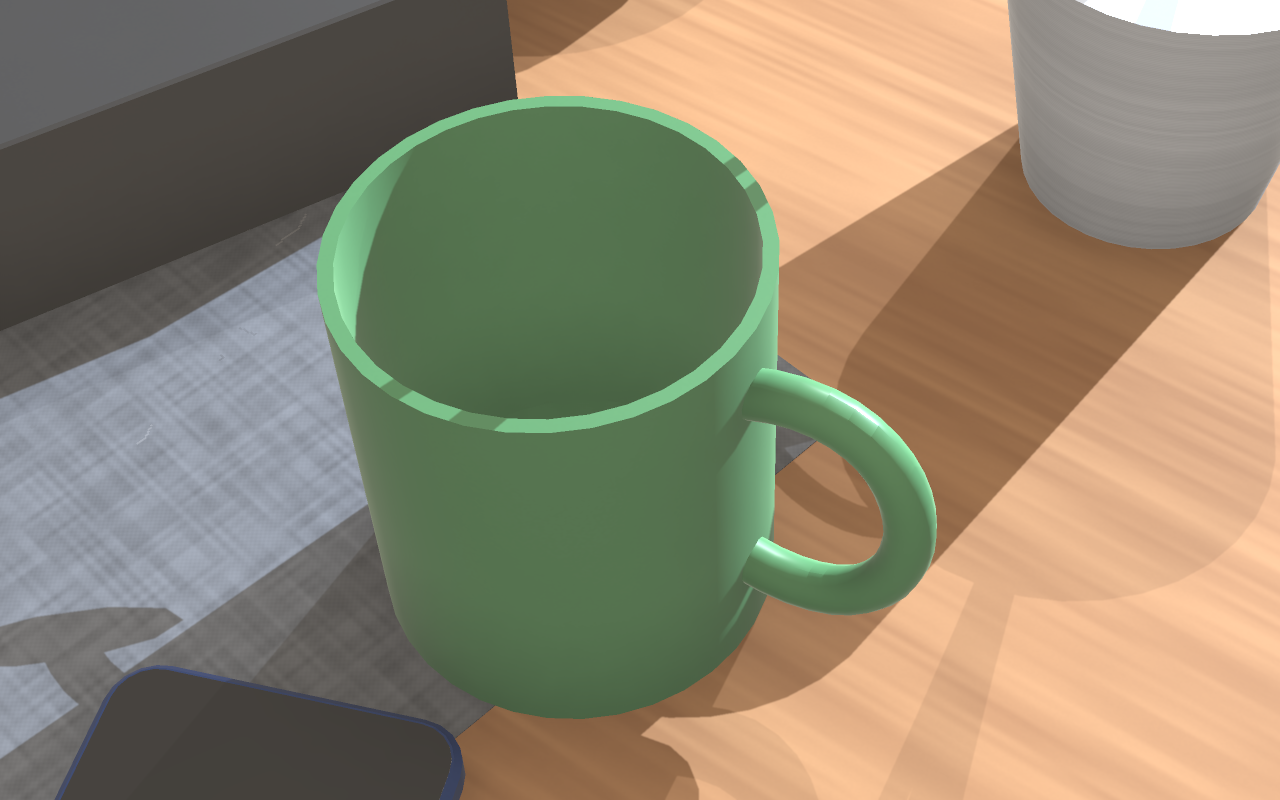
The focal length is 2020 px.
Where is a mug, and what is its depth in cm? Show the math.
Pixel: (578, 318)
Endpoints: (478, 107), (712, 670)
Size in pixels = √((712 - 478)² + (670 - 107)²) = 610 px
Actual size ≈ 12.3 cm
Depth = focal length · actual size / size in pixels = 2020 · 12.3 / 610 = 40.7 cm
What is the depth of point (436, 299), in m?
0.42
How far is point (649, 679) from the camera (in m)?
0.41
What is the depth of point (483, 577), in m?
0.38
